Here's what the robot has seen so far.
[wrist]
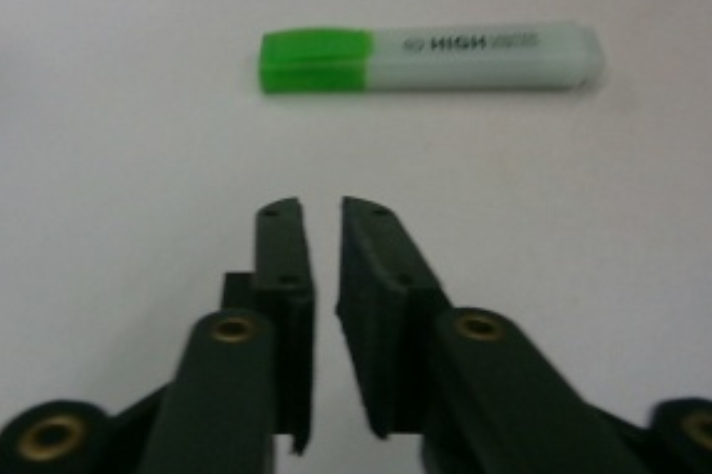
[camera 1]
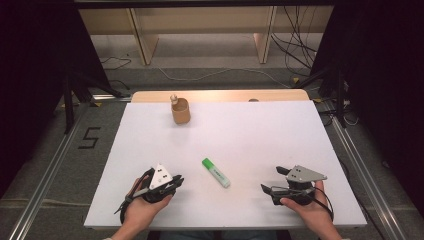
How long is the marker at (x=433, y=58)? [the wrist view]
12.6 cm
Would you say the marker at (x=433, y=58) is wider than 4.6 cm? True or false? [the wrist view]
false
